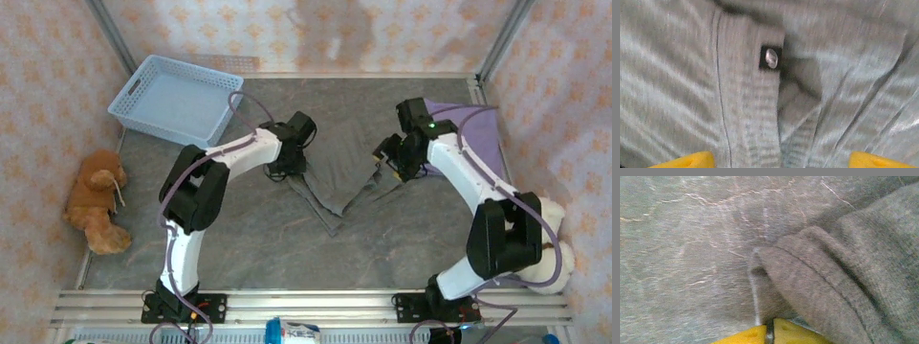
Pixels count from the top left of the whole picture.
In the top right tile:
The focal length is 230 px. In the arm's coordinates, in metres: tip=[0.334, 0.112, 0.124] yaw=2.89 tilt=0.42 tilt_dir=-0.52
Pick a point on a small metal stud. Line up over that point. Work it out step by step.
Small metal stud: at (771, 58)
Going straight down, the gripper lands at: (833, 78)
Offset right in the picture ≈ -0.031 m
Offset up in the picture ≈ 0.026 m
Picture right, in the arm's axes = (cos(yaw), sin(yaw)) = (cos(2.89), sin(2.89)) = (-0.969, 0.249)
Picture up, in the arm's axes = (-sin(yaw), cos(yaw)) = (-0.249, -0.969)
Move = offset right * picture right + offset up * picture up = -0.031 * (-0.969, 0.249) + 0.026 * (-0.249, -0.969) = (0.024, -0.033) m
New position = tip + move = (0.334, 0.112) + (0.024, -0.033) = (0.358, 0.079) m
Length of the move = sqrt(0.024^2 + (-0.033)^2) = 0.041 m
Lined up already (within 0.02 m)? 0.041 >= 0.02, so no
